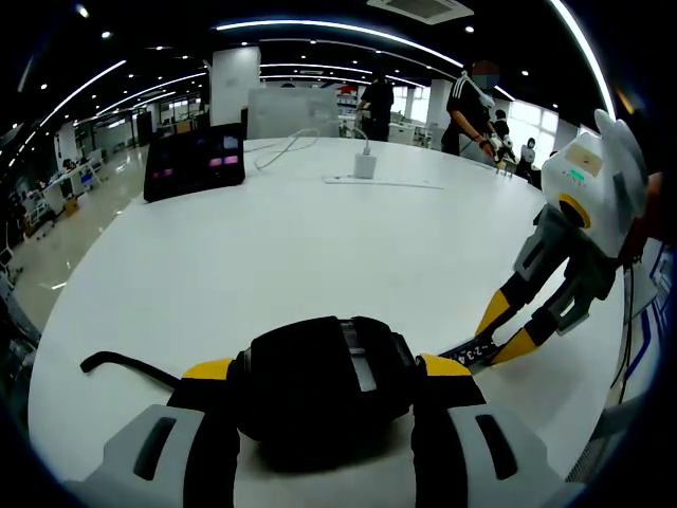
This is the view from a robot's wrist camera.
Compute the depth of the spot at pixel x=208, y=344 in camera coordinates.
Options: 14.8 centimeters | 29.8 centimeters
14.8 centimeters
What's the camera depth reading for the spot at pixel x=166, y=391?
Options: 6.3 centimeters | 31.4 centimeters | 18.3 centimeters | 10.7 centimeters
10.7 centimeters
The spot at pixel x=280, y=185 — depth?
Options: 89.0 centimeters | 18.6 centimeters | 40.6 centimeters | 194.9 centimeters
40.6 centimeters
